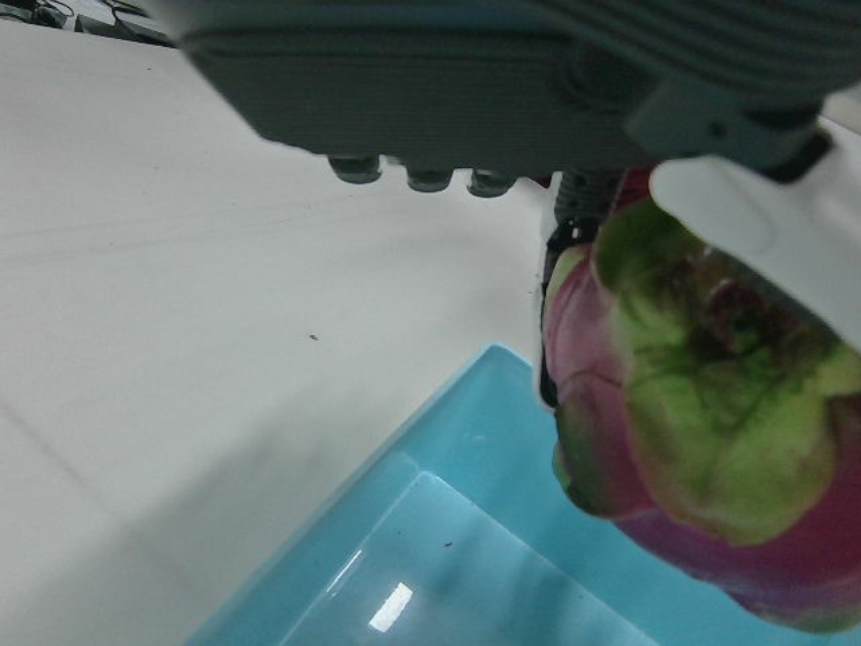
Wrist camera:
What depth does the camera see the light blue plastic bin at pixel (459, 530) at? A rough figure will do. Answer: about 37 cm
